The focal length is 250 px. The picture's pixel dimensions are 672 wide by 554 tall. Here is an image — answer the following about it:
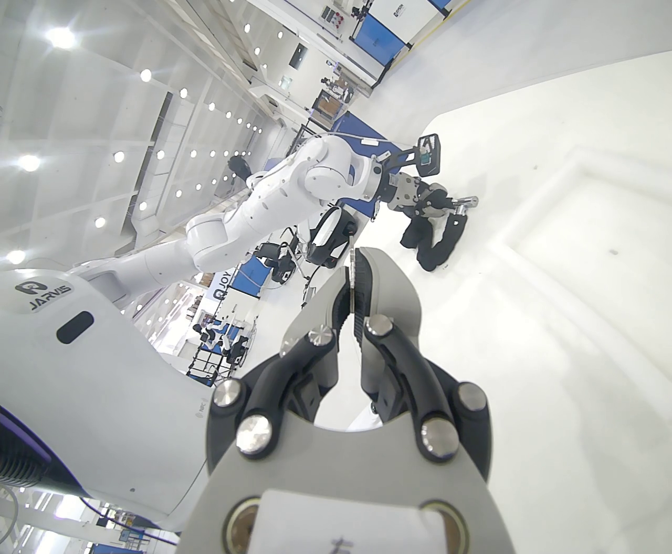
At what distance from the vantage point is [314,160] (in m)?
0.418

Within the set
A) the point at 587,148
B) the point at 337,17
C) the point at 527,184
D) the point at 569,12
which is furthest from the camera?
the point at 337,17

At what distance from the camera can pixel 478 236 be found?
41.8 centimetres

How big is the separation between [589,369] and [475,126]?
1.790 ft

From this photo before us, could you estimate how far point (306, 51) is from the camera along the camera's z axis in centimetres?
594.4

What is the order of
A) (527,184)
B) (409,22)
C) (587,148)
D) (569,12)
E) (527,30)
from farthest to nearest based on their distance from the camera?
1. (409,22)
2. (527,30)
3. (569,12)
4. (527,184)
5. (587,148)

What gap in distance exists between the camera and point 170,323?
5068mm

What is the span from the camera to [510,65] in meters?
1.578

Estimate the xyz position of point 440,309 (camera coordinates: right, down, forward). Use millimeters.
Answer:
(164, 71, 412)

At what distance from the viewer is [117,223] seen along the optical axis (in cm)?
465.0

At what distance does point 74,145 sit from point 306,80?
5202 mm

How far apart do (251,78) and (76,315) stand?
7725 millimetres

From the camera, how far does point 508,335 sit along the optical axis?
302mm

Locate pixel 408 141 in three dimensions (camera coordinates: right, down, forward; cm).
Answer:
(67.4, -124.2, 249.1)

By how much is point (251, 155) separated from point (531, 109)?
6.983m

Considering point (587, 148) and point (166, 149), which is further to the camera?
point (166, 149)

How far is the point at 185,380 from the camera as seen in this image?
18.26 inches

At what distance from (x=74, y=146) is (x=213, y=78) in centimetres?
342.3

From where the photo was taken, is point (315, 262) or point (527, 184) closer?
point (527, 184)

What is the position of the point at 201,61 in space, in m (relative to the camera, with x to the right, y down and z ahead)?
(-2.801, -4.112, 4.734)

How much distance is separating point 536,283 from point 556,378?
10.5cm

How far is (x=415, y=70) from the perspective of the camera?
3.527m

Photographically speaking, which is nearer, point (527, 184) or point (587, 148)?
point (587, 148)
